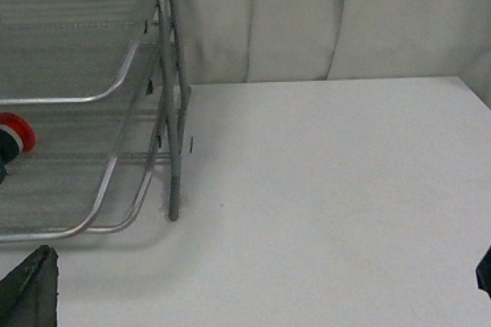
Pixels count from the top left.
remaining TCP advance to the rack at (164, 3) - 38.3 centimeters
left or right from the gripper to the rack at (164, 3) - left
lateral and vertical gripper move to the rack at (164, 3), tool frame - left 4.9 centimeters / down 6.7 centimeters
